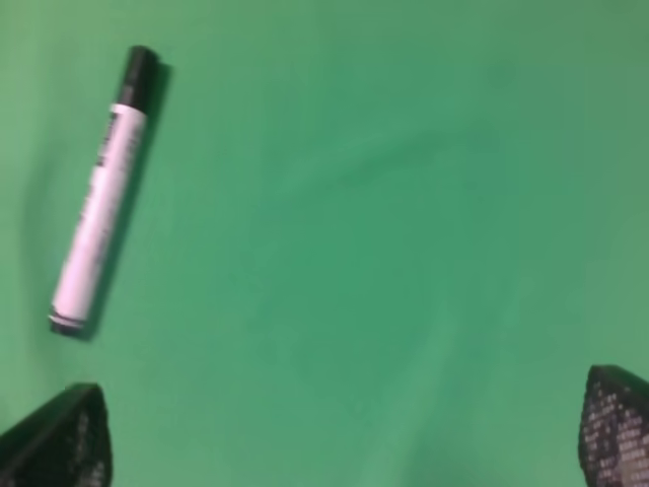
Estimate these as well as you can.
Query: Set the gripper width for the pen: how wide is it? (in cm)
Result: Maybe 2.0cm.
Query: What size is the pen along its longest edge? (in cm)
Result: About 14.6cm, I think.
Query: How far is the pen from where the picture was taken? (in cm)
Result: 29.9cm or so.
